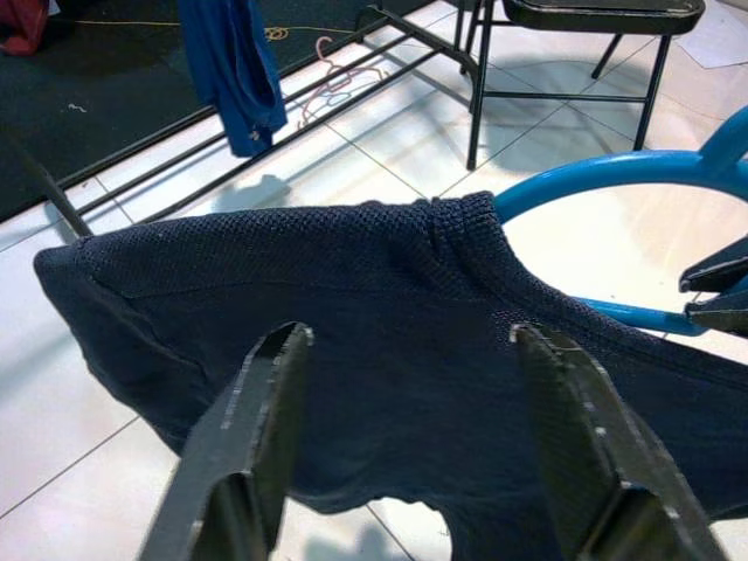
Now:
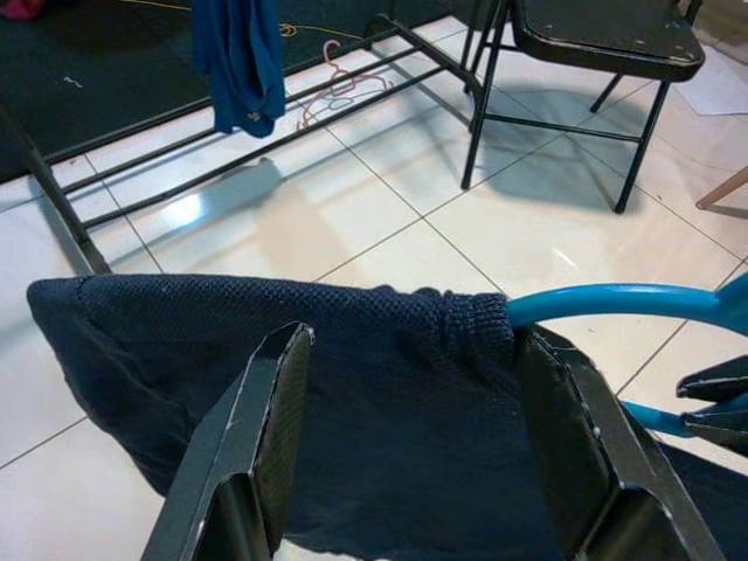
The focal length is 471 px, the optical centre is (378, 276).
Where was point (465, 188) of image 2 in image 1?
[471, 169]
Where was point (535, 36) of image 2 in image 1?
[526, 6]
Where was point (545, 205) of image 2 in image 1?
hidden
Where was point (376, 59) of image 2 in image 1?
[369, 50]
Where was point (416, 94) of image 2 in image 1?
[413, 81]
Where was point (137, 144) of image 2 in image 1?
[144, 160]
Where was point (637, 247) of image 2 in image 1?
[653, 209]
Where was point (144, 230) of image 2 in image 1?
hidden
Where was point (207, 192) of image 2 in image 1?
[216, 199]
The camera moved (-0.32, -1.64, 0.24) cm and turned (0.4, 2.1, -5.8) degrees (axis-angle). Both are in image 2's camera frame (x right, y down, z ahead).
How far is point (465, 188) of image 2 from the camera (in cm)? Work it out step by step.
Match in image 1: (471, 169)
Lens distortion: small
With the camera's turn undone = (471, 169) rotated by (-0.4, -2.1, 5.8) degrees = (463, 182)
Parallax in y = 182 − 188 = -6 px, too small to triangulate
Depth ≈ 113.8 cm
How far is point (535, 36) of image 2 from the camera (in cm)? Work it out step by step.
Match in image 1: (526, 6)
Lens distortion: small
With the camera's turn undone = (526, 6) rotated by (-0.4, -2.1, 5.8) degrees = (533, 29)
Parallax in y = 29 − 36 = -7 px, too small to triangulate
Depth ≈ 87.3 cm
